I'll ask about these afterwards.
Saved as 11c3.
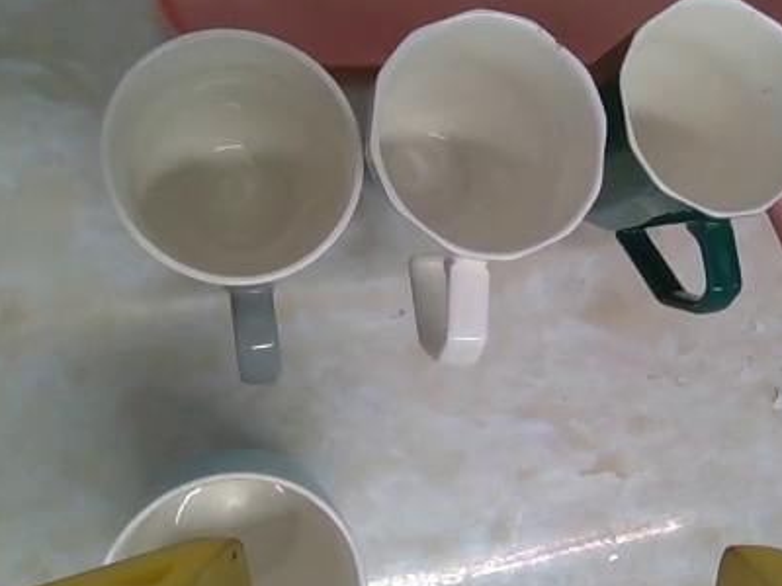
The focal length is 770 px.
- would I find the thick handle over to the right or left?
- Right
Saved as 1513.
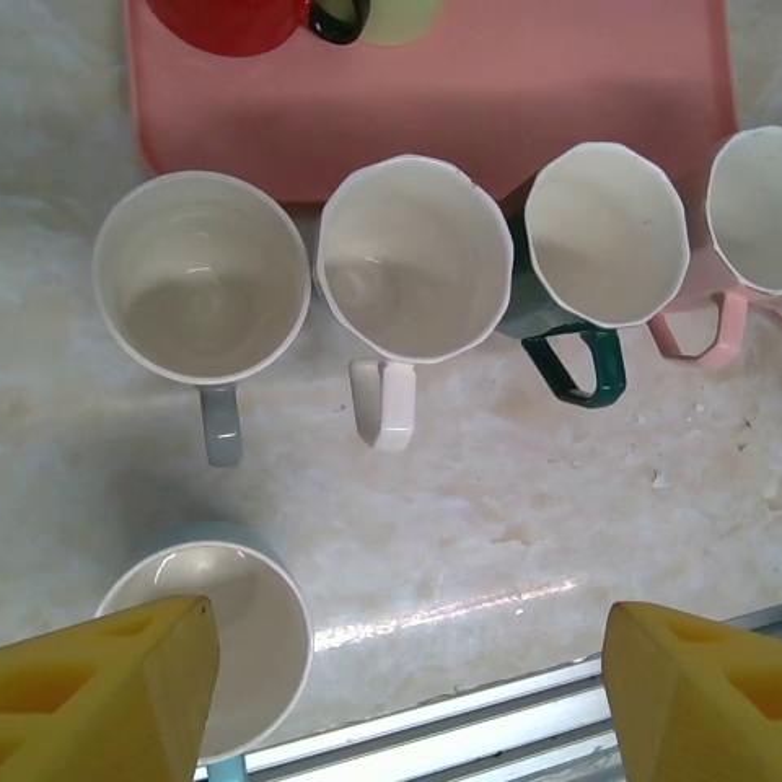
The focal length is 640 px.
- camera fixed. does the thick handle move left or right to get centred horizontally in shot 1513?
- Left
